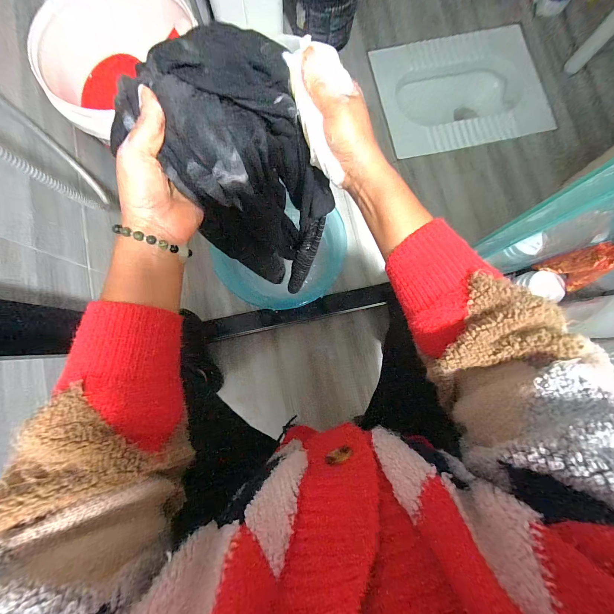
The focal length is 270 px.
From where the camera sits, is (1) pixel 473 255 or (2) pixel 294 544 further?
(1) pixel 473 255

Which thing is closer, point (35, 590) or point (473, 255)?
point (35, 590)

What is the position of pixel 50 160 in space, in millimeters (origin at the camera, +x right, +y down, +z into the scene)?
(-472, -271, 504)

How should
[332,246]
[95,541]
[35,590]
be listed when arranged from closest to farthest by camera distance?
[35,590] → [95,541] → [332,246]

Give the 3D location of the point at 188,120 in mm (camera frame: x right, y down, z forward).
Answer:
(-101, -160, 235)

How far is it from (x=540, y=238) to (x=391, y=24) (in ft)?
3.07

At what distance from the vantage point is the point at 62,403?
0.636 ft

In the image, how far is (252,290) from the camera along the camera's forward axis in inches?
28.68

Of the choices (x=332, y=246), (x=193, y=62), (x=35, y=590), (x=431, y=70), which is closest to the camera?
(x=35, y=590)

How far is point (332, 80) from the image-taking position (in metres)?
0.25

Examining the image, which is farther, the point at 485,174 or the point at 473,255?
the point at 485,174

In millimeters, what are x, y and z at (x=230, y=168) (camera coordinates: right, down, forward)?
(-72, -130, 258)

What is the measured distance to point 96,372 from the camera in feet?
0.70

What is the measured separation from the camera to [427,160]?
904mm

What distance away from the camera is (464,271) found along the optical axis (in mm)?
249

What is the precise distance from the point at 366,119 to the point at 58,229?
55.6 centimetres

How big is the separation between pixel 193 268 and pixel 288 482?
0.70 metres

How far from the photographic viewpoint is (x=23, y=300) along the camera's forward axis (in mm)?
414

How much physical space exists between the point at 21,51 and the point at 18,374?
574 millimetres

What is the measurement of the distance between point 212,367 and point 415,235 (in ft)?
2.05

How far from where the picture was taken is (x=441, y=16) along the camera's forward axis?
0.96 m

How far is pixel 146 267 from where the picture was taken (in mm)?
245

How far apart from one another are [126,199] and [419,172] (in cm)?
90.7
